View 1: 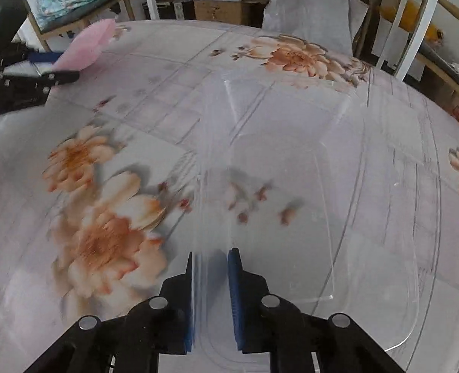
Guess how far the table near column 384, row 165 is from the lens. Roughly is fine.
approximately 6 inches
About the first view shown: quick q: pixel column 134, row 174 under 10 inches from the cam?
yep
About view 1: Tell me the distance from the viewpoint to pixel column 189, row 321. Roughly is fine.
approximately 3 inches
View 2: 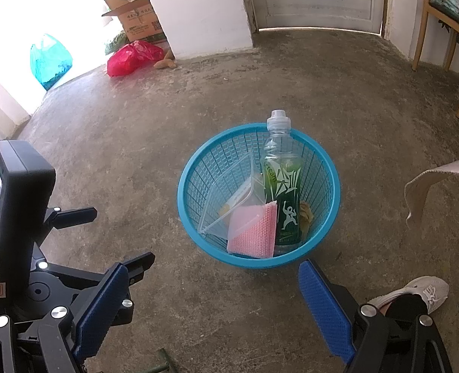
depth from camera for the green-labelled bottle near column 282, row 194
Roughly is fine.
approximately 14 inches
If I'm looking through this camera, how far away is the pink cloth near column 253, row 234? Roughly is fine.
approximately 13 inches
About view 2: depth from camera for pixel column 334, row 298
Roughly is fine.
approximately 3 inches
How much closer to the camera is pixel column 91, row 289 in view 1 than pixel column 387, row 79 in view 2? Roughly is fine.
25 inches
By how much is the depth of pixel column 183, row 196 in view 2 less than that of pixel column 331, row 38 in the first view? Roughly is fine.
23 inches
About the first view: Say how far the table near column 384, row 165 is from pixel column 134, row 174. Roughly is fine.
approximately 8 inches
